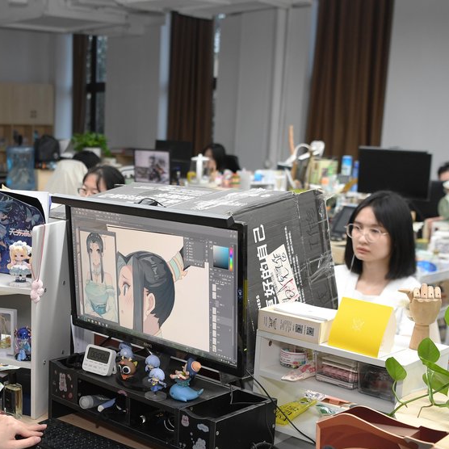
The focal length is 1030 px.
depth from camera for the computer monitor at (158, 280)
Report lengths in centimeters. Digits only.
219
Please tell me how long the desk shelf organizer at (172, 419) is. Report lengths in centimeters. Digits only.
48
